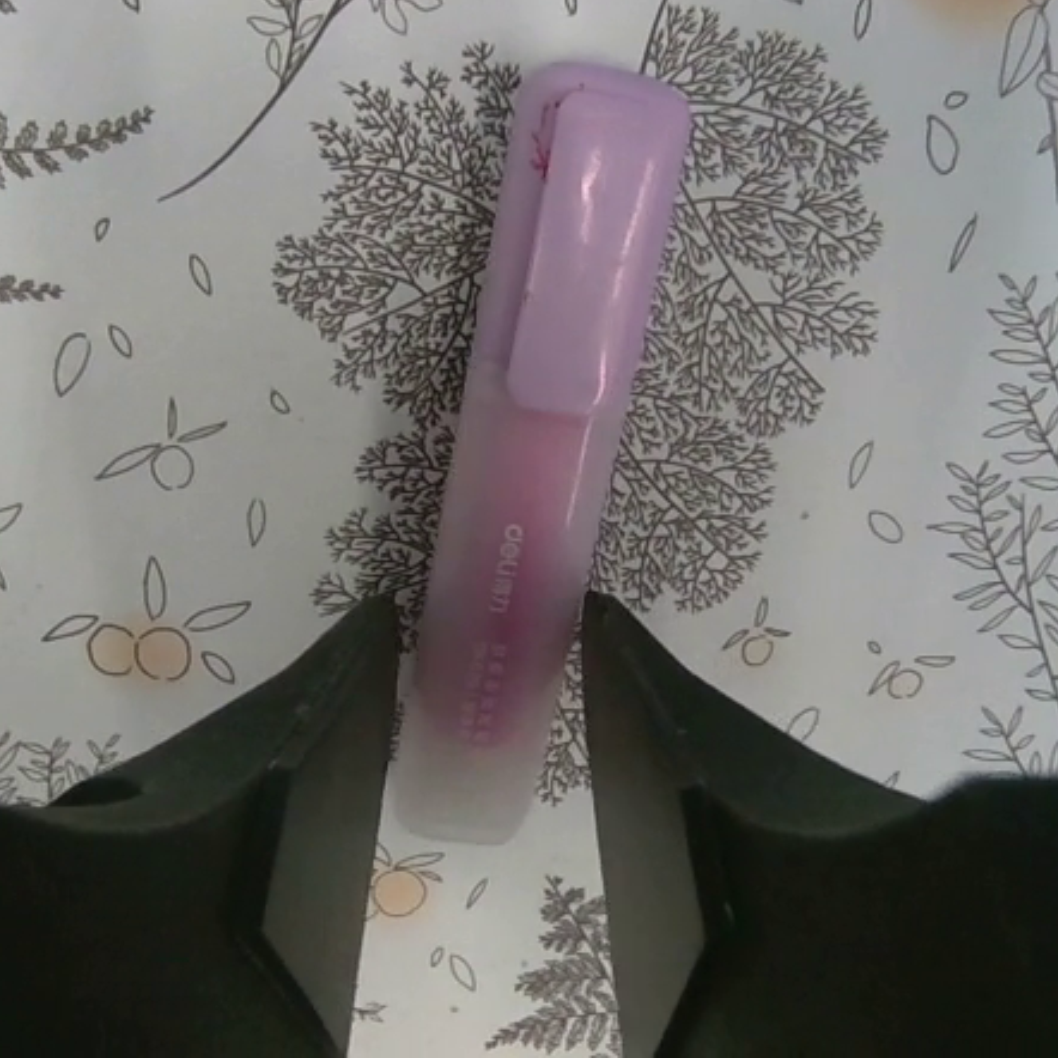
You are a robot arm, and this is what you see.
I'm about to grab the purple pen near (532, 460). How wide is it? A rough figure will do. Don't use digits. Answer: one inch
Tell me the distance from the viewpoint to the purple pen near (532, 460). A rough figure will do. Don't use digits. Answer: five inches
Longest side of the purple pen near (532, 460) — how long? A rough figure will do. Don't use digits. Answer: five inches
